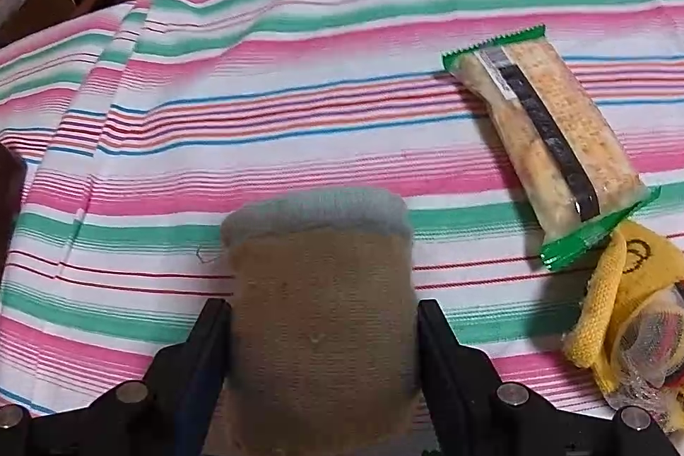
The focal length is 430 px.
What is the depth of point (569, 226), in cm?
14.9
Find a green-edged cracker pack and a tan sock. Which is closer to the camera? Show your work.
Green-edged cracker pack: at (548, 131), depth ≈ 16.9 cm
Tan sock: at (322, 336), depth ≈ 10.0 cm
Comparison: 10.0 < 16.9
Answer: tan sock
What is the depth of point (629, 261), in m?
0.119
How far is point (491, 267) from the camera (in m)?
0.163
